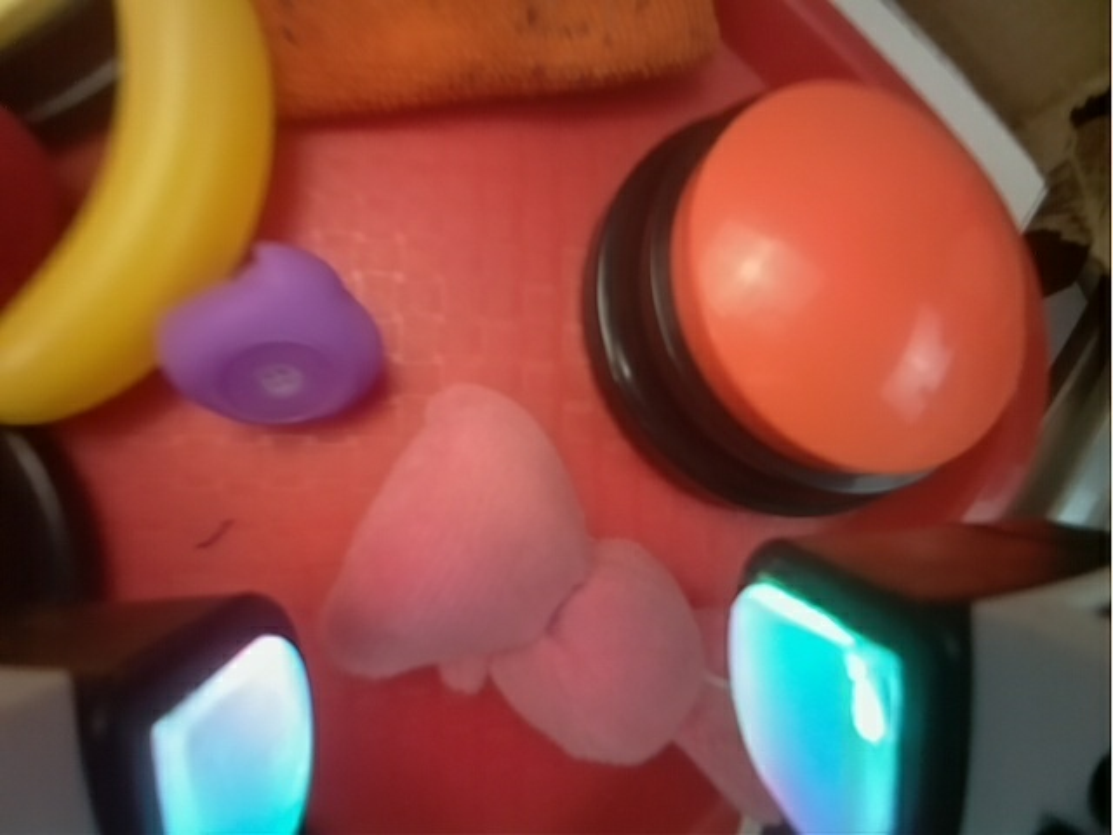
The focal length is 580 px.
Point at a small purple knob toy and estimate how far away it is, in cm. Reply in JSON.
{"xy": [275, 340], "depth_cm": 8.6}
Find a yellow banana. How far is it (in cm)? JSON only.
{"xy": [148, 192], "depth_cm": 8.6}
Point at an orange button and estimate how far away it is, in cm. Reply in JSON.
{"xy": [851, 279], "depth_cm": 9.3}
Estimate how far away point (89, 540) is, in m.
0.102
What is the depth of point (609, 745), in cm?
8.5
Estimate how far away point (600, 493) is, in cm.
11.9
